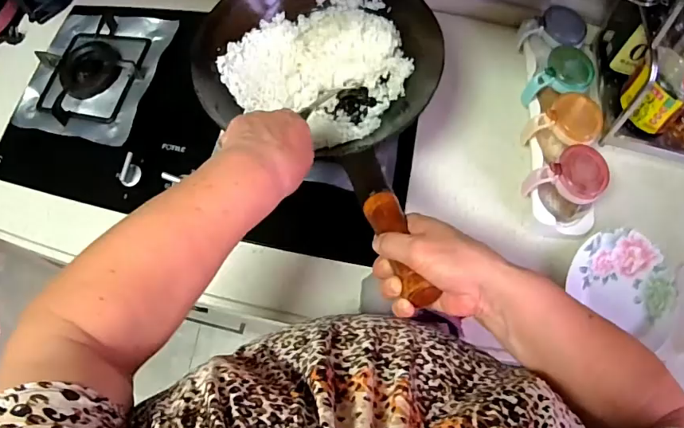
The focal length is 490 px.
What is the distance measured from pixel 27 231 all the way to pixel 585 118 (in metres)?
0.893

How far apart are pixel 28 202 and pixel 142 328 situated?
53.7cm

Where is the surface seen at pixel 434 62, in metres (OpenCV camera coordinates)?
(0.123, -0.197, 0.617)

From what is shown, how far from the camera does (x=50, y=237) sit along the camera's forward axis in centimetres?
68.5

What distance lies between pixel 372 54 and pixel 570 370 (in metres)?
0.478

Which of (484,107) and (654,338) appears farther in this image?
(484,107)

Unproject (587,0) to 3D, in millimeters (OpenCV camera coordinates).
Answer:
(455, -378, 756)

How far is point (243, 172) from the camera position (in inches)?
15.33

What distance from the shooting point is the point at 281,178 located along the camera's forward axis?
414mm

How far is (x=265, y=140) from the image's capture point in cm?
42.5

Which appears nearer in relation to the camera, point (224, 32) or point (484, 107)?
point (224, 32)

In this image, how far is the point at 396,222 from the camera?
1.466 feet

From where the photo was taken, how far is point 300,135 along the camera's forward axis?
457 mm

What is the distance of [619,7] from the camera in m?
0.746

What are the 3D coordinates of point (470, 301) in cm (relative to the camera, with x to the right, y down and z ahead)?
(10.5, 7.2, 39.0)

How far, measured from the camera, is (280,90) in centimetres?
66.7

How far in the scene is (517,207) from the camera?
70.6 centimetres

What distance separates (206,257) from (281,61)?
0.413 meters

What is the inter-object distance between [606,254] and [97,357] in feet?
2.230

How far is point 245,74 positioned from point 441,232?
0.399 metres

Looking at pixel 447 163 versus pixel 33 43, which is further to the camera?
pixel 33 43
